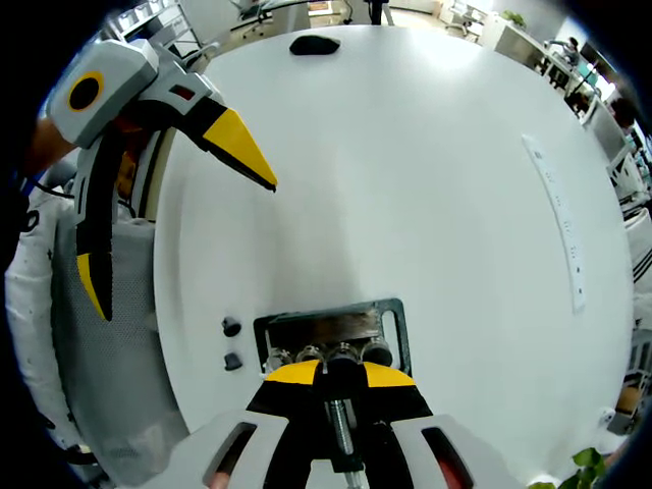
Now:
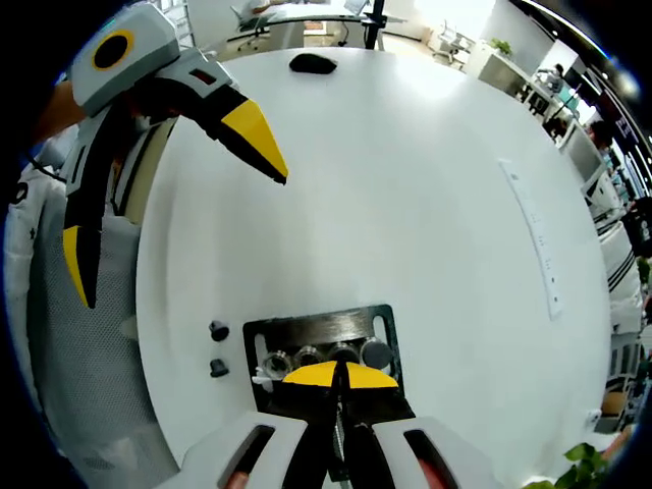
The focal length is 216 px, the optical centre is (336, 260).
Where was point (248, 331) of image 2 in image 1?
[257, 327]
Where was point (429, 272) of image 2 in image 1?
[444, 265]
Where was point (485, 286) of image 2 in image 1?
[504, 280]
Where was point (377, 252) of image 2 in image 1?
[389, 244]
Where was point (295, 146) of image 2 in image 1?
[301, 134]
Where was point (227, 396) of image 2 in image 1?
[241, 389]
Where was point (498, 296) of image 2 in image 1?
[518, 290]
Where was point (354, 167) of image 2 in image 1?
[363, 153]
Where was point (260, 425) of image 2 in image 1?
on the gripper
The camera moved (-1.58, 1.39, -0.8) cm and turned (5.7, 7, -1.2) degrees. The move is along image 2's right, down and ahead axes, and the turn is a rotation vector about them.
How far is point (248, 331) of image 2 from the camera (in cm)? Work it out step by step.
Same point in image 1: (257, 327)
Lens distortion: too large to triangulate
Depth by eye ≈ 17.6 cm
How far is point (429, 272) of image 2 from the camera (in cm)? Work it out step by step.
Same point in image 1: (444, 265)
Lens distortion: too large to triangulate
Depth by eye ≈ 21.1 cm
